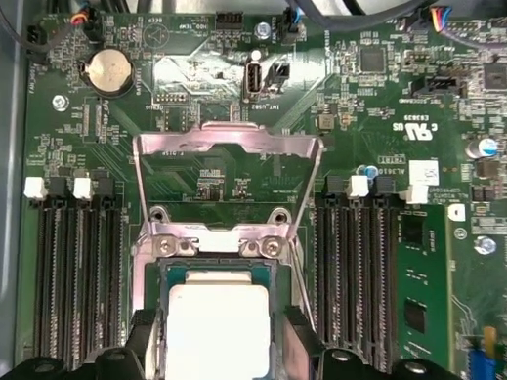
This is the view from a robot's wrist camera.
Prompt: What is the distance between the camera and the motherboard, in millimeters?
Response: around 167 mm

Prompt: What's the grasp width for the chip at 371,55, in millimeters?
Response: around 11 mm

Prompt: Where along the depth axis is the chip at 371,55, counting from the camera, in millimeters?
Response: around 181 mm

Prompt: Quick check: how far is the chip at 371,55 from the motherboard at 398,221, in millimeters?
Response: around 78 mm

